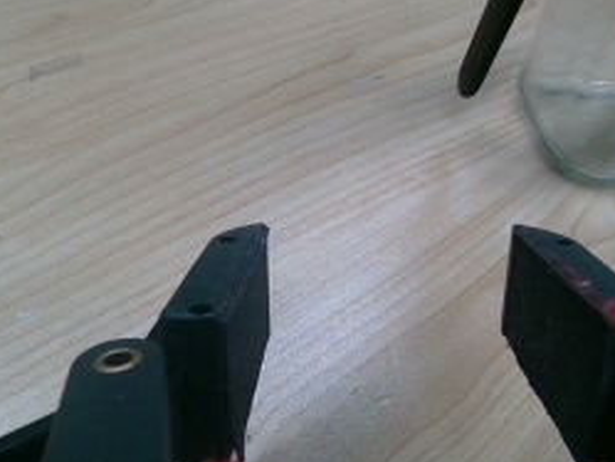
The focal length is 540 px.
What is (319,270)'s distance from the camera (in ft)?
0.514

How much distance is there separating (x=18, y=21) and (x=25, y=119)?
0.076m

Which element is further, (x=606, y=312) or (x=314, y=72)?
(x=314, y=72)

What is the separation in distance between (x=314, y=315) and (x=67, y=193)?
89 millimetres

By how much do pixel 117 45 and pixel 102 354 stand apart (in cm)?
19.8

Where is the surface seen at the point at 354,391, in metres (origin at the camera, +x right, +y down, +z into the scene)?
(0.012, 0.040, 0.131)

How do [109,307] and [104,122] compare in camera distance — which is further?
[104,122]

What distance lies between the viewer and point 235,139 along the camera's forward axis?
19.6 cm

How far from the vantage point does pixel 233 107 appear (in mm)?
209

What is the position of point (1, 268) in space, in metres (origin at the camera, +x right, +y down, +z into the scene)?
(-0.084, 0.010, 0.152)

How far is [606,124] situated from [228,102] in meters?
0.136

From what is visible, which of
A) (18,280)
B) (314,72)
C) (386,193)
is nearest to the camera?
(18,280)

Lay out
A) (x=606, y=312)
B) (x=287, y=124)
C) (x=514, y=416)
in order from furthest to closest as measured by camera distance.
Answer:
(x=287, y=124) > (x=514, y=416) > (x=606, y=312)

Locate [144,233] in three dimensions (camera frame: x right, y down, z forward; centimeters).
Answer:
(-4.9, 0.1, 16.3)

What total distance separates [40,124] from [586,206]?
0.194 m

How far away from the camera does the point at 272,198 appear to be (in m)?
0.176

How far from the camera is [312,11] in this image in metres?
0.268

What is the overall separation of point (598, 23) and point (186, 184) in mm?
142

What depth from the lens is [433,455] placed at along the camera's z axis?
12.1 centimetres

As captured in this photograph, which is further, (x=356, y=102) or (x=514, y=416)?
(x=356, y=102)

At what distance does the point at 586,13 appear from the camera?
171mm

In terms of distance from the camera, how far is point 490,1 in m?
0.173

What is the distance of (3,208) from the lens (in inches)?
6.56
